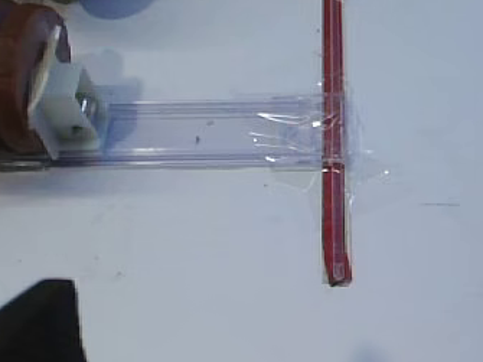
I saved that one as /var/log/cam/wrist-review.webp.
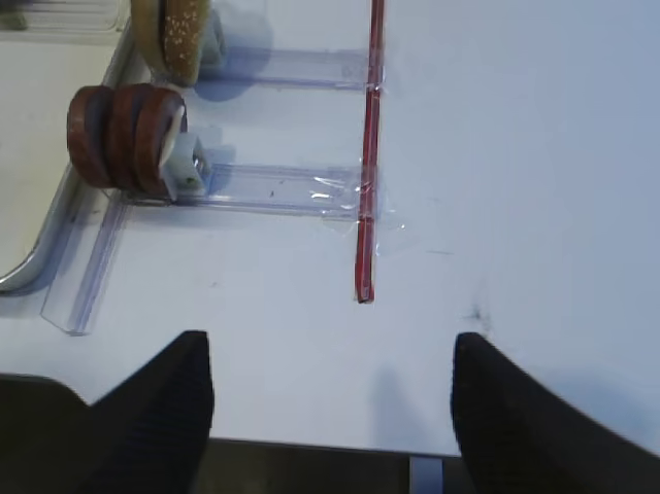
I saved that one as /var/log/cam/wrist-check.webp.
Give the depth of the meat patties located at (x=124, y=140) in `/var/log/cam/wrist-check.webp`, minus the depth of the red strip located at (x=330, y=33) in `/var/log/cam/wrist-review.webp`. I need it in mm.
-80 mm
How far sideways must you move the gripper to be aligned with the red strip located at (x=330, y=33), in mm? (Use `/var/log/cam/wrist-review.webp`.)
5 mm right
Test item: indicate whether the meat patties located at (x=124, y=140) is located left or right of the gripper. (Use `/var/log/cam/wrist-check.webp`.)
left
